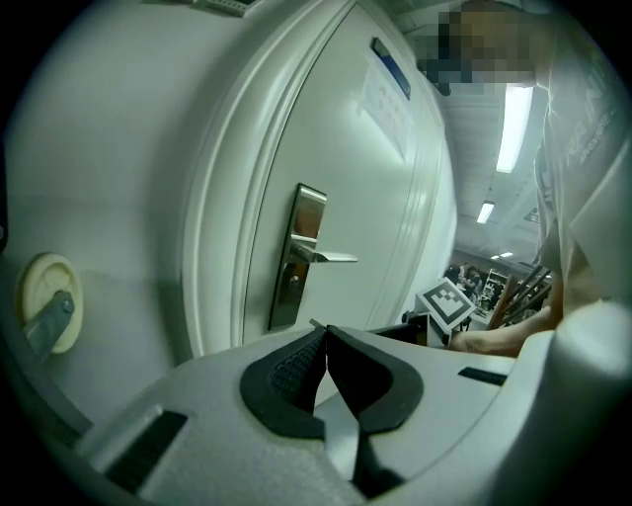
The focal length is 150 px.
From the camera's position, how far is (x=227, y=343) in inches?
9.90

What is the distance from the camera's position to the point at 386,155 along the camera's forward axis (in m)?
0.408

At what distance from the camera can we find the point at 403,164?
485mm

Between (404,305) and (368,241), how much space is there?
0.783m

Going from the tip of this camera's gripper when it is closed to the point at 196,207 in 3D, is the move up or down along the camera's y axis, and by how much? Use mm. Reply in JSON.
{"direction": "up", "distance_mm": 112}

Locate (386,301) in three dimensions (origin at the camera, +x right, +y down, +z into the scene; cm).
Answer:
(36.8, 26.8, 74.7)

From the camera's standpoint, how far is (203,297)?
19.4cm

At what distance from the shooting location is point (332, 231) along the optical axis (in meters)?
0.357

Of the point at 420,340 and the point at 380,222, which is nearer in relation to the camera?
the point at 420,340

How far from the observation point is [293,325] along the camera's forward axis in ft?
1.210

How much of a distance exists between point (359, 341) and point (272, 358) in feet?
0.164

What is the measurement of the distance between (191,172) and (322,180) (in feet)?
0.773

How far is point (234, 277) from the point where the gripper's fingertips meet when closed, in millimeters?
200

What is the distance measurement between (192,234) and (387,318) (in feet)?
3.380

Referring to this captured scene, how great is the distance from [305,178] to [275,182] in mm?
64

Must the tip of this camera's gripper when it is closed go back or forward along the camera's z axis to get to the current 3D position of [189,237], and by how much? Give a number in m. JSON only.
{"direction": "forward", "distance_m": 0.048}

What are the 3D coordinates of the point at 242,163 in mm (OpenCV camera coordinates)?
(-110, -129, 183)

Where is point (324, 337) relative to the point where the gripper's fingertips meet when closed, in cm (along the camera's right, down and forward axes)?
(-0.4, 0.6, -1.4)

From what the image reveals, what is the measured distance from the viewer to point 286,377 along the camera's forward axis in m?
0.061

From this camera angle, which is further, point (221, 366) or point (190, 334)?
point (190, 334)

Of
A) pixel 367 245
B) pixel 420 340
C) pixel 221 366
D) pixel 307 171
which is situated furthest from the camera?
pixel 367 245

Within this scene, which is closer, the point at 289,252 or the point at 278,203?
the point at 278,203

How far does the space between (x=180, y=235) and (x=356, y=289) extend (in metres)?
0.499

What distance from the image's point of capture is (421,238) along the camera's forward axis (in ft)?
2.700

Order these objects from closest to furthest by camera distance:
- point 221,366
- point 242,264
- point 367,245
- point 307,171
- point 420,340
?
1. point 221,366
2. point 420,340
3. point 242,264
4. point 307,171
5. point 367,245

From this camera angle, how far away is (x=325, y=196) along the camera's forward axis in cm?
30.5

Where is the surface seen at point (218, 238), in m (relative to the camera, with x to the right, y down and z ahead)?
(-0.145, -0.020, 0.193)
